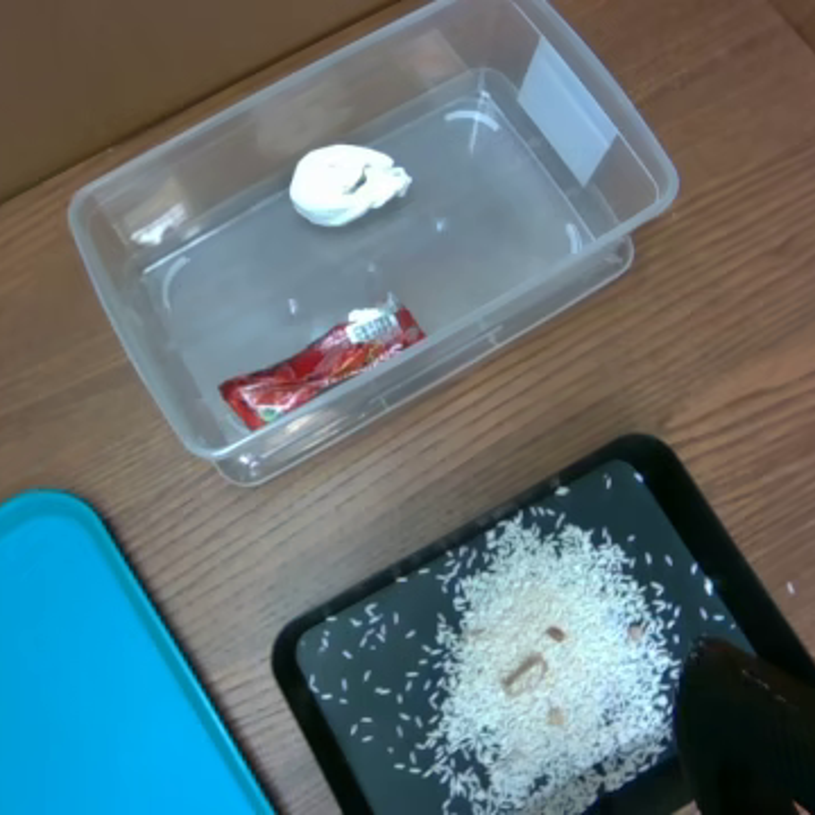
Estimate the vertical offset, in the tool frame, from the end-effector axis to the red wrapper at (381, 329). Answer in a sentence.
It's 0.088 meters down in the gripper's frame.
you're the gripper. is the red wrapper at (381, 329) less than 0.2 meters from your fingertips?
no
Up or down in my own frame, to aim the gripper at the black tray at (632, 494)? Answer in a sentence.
Move the gripper down.
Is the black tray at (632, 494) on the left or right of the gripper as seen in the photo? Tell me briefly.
From what I can see, right.
